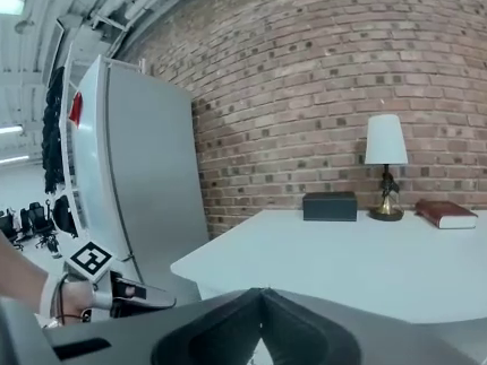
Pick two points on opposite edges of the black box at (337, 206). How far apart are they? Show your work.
Actual span: about 19.7 cm
Opposite edges: (302, 206), (357, 206)
Apparent span = 357 - 302 = 55 px
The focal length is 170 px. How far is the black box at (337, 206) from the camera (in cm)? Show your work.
Depth = focal length * actual span / apparent span = 170 * 19.7 / 55 = 60.9 cm
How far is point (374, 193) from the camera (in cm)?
66.4
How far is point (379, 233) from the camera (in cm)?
45.5
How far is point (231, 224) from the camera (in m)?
1.027
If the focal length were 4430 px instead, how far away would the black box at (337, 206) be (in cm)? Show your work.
Depth = focal length * actual span / apparent span = 4430 * 19.7 / 55 = 1586.7 cm
